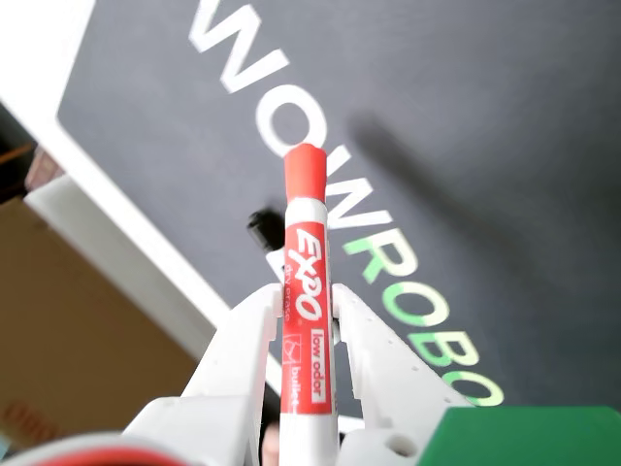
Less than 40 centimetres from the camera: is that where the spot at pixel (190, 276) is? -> yes
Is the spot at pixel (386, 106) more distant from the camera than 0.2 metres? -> no
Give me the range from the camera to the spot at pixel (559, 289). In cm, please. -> 12.9 centimetres
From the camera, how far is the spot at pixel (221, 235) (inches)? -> 9.8 inches
